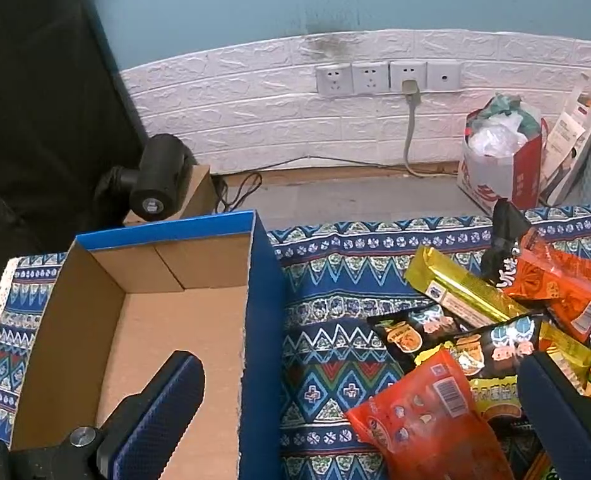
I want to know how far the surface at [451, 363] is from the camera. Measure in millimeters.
~283 mm
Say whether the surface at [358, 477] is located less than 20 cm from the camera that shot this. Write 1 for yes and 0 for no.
0
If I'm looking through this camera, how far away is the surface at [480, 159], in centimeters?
~71.1 cm
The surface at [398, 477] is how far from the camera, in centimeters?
~24.9 cm
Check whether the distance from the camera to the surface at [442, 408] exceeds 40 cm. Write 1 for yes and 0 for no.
0
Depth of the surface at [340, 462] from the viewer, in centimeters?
~28.2 cm
